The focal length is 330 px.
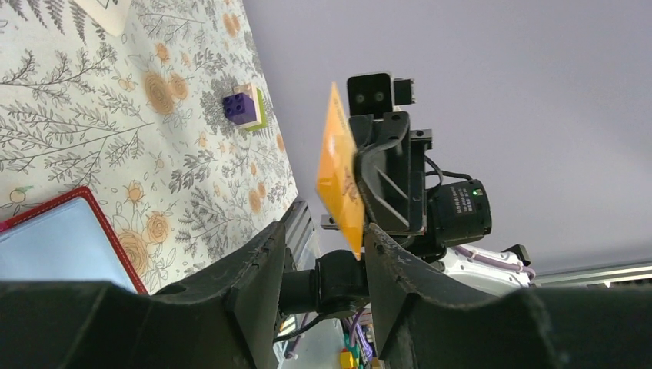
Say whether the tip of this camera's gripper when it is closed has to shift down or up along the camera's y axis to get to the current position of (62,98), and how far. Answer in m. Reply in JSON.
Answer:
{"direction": "up", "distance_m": 0.083}

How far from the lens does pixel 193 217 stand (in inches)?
14.01

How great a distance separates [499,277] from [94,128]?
0.471 meters

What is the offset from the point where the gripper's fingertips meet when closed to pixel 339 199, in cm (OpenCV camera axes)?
(0.8, -1.4, 0.1)

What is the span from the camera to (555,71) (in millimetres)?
630

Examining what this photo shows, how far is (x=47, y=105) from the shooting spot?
22.2 cm

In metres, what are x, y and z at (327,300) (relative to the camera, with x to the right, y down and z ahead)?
(-0.001, 0.150, 0.442)

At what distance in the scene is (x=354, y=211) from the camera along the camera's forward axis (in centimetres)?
17.6

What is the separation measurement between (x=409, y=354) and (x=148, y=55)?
1.235ft

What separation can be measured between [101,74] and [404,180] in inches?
10.33

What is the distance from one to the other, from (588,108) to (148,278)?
79.0 cm

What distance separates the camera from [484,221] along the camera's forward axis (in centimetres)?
30.8

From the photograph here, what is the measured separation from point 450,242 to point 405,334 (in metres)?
0.296

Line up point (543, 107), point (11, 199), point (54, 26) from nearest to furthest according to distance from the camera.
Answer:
1. point (11, 199)
2. point (54, 26)
3. point (543, 107)

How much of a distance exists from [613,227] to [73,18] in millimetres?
960

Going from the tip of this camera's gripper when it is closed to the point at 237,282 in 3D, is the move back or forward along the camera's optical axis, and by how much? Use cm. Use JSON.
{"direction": "back", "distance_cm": 7.1}

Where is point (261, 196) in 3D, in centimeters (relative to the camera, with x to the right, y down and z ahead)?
(-10.9, 1.4, 54.6)

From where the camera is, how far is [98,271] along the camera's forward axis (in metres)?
0.222

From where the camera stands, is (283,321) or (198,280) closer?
(198,280)

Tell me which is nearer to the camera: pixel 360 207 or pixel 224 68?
pixel 360 207

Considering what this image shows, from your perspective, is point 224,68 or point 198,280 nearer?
point 198,280

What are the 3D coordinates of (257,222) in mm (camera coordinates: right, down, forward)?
(-108, 53, 512)

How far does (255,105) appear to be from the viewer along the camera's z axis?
1.670 ft

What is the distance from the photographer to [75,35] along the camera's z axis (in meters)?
0.256

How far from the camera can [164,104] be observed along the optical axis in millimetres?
344

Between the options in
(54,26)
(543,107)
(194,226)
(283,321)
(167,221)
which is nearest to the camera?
(54,26)

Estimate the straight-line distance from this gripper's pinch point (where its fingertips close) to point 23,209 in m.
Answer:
0.185
